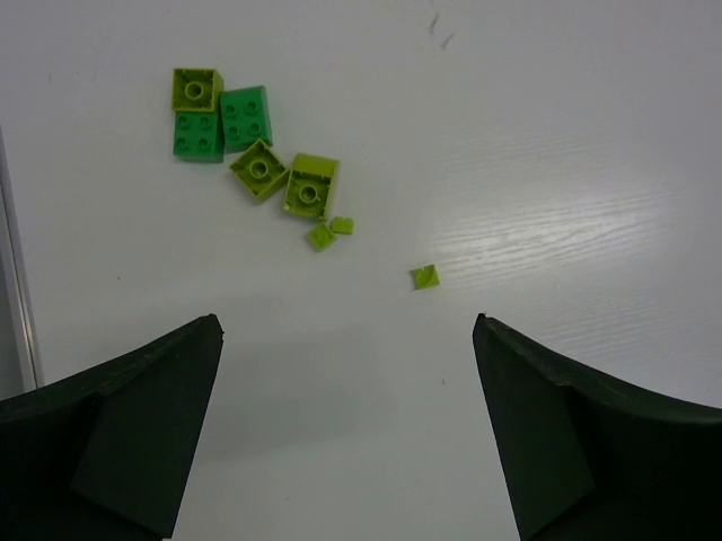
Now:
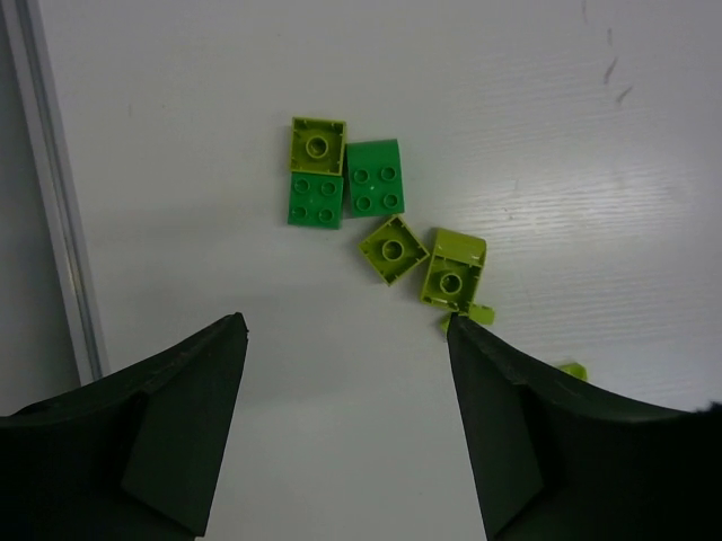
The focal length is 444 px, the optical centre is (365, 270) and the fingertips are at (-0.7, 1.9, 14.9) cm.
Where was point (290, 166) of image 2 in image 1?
[172, 106]
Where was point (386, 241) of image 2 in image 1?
[252, 162]
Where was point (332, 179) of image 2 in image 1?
[206, 114]
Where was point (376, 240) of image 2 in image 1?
[244, 161]
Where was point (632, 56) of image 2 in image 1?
[450, 11]
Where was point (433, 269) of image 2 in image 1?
[294, 184]
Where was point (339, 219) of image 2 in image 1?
[217, 150]
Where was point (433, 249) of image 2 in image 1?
[292, 166]
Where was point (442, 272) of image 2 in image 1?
[302, 185]
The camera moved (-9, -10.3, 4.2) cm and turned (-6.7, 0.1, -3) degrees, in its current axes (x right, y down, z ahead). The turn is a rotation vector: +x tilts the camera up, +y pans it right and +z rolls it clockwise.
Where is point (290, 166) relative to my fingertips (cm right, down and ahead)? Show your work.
Same point in image 1: (172, 106)
Lens distortion: small
Without the rotation = (172, 106) rotated by (6.7, -0.1, 3) degrees = (171, 33)
Shift in y = 33 - 166 = -133 px
Pixels from centre = 33 - 270 = -237 px
Depth = (focal length * move down - pixels from centre * move ahead) / shift = (444 * (-10.3) - (-237) * 4.2) / (-133) = (-4573.2 - (-995.4)) / (-133) = -3577.8 / (-133) = 26.9 cm
Right of the camera = (x - centre x) * depth / focal length = (290 - 365) * 26.9 / 444 = -4.5 cm
Down from the camera = (y - centre y) * depth / focal length = (166 - 270) * 26.9 / 444 = -6.3 cm
Offset = (right, down, depth) - fingertips = (-4.5, -6.3, 26.9) - (-0.7, 1.9, 14.9) = (-3.8, -8.2, 12.0) cm
Would closing now pinch that exact spot? no
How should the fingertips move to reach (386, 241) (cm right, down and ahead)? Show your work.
Same point in image 1: (252, 162)
Lens distortion: small
Without the rotation = (252, 162) rotated by (6.7, -0.1, 3) degrees = (254, 99)
Shift in y = 99 - 241 = -142 px
Pixels from centre = 99 - 270 = -171 px
Depth = (focal length * move down - pixels from centre * move ahead) / shift = (444 * (-10.3) - (-171) * 4.2) / (-142) = (-4573.2 - (-718.2)) / (-142) = -3855 / (-142) = 27.1 cm
Right of the camera = (x - centre x) * depth / focal length = (386 - 365) * 27.1 / 444 = 1.3 cm
Down from the camera = (y - centre y) * depth / focal length = (241 - 270) * 27.1 / 444 = -1.8 cm
Offset = (right, down, depth) - fingertips = (1.3, -1.8, 27.1) - (-0.7, 1.9, 14.9) = (2.0, -3.7, 12.2) cm
Would closing now pinch that exact spot? no
